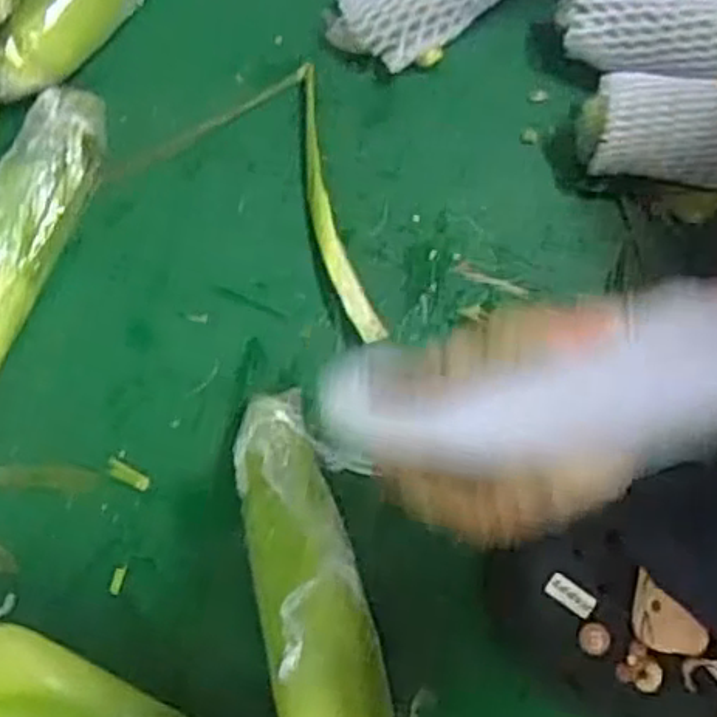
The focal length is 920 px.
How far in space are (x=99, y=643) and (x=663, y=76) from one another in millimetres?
490

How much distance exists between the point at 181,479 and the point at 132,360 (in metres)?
0.09

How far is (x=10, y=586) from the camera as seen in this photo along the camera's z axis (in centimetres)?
51.9

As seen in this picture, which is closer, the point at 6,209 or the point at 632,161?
the point at 6,209

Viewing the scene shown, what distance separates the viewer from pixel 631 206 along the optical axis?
614mm

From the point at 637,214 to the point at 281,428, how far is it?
28.2 cm

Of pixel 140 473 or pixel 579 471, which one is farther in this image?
pixel 140 473

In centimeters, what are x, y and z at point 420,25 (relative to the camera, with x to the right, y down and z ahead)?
(4.2, -22.6, 61.9)

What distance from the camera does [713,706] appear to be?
0.46 meters

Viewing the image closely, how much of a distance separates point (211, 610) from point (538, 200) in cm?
33.3

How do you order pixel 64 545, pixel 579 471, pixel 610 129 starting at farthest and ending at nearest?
pixel 610 129 > pixel 64 545 > pixel 579 471

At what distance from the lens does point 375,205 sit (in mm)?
618

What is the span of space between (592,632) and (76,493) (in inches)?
11.59

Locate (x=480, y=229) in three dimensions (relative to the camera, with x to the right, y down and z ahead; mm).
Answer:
(81, -85, 611)

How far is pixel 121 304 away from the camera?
1.939 ft

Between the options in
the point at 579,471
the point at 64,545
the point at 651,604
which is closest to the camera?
the point at 579,471

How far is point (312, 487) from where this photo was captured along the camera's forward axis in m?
0.50

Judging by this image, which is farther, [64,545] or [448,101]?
[448,101]

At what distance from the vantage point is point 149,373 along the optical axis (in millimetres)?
567

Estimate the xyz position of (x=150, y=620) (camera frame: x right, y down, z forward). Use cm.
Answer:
(-11.8, 14.8, 52.5)

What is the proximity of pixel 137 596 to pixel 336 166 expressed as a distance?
0.30 m

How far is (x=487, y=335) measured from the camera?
38.9 cm

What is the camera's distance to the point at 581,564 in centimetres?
48.2
